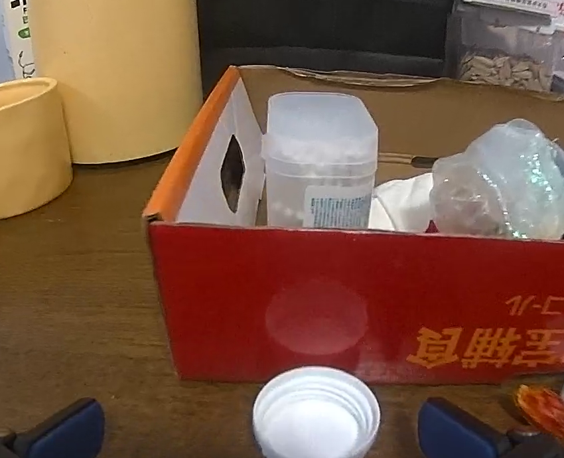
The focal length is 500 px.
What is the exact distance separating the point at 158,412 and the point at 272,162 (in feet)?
0.33

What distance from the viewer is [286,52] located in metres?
0.47

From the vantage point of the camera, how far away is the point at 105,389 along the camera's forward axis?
17.7 cm

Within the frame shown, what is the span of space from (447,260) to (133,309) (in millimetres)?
143

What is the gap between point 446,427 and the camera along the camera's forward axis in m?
0.12

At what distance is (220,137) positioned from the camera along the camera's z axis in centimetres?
24.6

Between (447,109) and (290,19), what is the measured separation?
19.1 cm

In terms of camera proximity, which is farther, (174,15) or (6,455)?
(174,15)

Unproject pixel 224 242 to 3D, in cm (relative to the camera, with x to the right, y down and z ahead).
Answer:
(-1.7, 0.4, 14.4)

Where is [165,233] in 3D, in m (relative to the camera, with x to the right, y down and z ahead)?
(-0.034, 0.001, 0.144)

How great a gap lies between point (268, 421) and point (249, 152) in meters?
0.20

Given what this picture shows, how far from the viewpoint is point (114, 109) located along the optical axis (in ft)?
1.13

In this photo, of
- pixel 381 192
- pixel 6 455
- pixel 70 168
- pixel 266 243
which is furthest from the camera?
pixel 70 168

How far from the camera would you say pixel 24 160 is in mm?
292

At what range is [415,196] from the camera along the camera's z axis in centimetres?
26.2

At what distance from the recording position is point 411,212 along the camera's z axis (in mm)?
250

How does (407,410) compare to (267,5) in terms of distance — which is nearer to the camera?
(407,410)

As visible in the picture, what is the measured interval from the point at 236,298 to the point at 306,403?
4.1cm

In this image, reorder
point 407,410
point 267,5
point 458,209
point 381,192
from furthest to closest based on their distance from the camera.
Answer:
1. point 267,5
2. point 381,192
3. point 458,209
4. point 407,410

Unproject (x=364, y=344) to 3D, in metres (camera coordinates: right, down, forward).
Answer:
(0.028, 0.039, 0.164)

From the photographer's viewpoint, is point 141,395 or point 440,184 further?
point 440,184

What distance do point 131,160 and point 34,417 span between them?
238 mm

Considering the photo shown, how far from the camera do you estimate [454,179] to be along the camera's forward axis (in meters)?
0.19
